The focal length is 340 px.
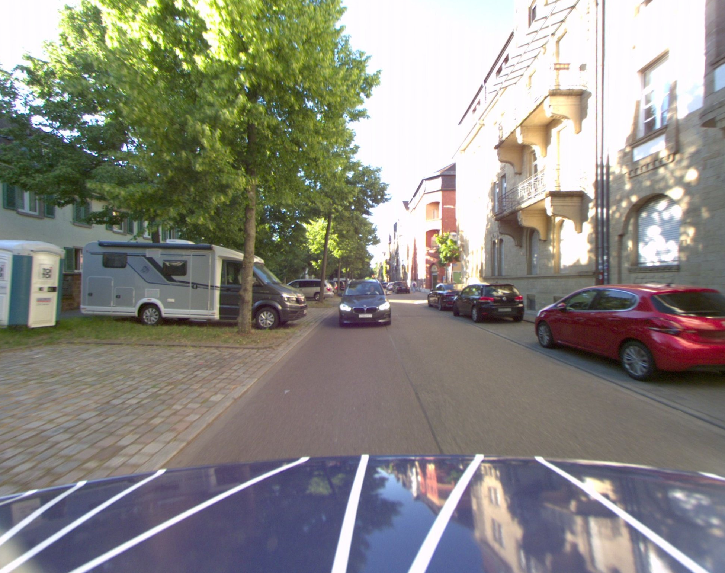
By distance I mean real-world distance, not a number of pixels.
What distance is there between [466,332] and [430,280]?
33.7 meters

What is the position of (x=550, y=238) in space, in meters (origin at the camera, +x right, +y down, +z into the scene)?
(7.61, -1.94, 13.63)

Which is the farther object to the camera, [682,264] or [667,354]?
[682,264]

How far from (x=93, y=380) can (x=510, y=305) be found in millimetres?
11346

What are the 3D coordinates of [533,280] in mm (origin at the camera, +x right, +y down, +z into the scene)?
(7644, -265, 15027)

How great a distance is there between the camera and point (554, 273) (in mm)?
13390

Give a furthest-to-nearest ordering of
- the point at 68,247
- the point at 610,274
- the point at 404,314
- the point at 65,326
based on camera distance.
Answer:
1. the point at 68,247
2. the point at 404,314
3. the point at 610,274
4. the point at 65,326

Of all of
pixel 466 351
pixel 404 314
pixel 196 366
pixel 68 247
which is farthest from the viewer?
pixel 68 247

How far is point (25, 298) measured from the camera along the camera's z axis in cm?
828

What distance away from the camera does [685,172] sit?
813 cm

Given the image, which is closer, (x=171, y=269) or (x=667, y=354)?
(x=667, y=354)

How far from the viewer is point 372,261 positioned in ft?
156

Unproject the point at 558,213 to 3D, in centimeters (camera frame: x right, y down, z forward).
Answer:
(672, -250, 1155)

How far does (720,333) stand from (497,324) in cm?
815

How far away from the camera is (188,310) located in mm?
10389

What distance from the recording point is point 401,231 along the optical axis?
75.0 metres

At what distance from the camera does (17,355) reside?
697cm

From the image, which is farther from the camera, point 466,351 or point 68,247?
point 68,247

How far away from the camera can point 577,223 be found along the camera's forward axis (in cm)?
1156

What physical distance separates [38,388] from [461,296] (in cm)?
1291

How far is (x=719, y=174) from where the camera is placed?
7.05 meters

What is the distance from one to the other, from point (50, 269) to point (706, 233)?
15.7 m

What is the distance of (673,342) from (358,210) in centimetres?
1657
